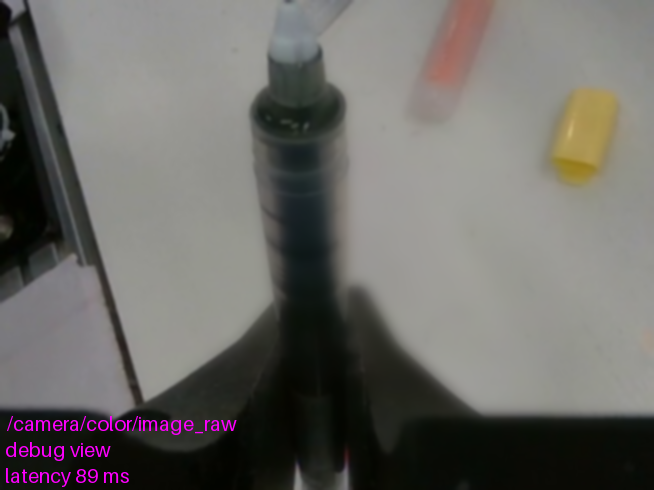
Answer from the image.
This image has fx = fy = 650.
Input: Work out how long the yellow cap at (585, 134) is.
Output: around 4.8 cm
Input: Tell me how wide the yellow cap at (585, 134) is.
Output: around 2.5 cm
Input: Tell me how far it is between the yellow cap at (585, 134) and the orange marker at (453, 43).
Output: around 9.0 cm
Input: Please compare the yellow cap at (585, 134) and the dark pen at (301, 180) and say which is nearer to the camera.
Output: the dark pen
